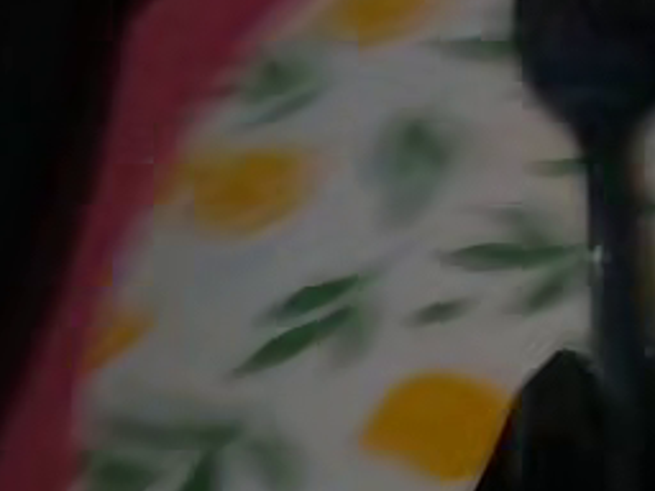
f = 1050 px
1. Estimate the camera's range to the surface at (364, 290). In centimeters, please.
~12.6 cm
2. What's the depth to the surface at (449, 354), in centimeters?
~11.8 cm
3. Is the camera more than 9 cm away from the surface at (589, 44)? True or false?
True
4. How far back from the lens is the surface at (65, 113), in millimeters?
~156 mm
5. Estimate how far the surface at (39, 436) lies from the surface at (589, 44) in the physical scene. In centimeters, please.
~8.1 cm
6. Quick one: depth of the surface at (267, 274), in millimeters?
~131 mm
